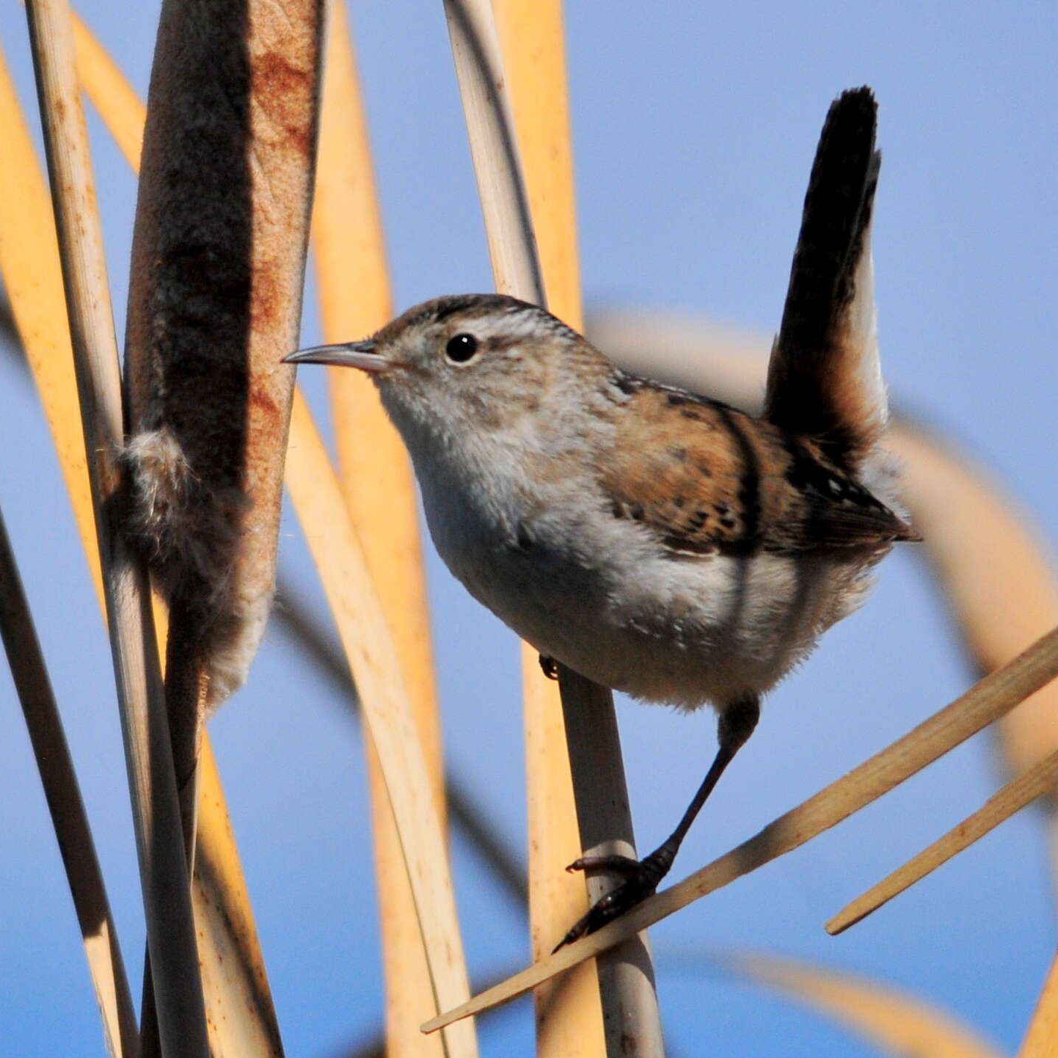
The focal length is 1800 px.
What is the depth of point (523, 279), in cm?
21.4
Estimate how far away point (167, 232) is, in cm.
18.9
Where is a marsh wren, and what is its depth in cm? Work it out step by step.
Pixel: (657, 484)
Endpoints: (527, 639), (874, 101)
Apparent span = √((874 - 527)² + (639 - 101)²) = 640 px
True span ≈ 8.5 cm
Distance from the camera = focal length · true span / apparent span = 1800 · 8.5 / 640 = 23.9 cm
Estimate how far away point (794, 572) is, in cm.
24.7
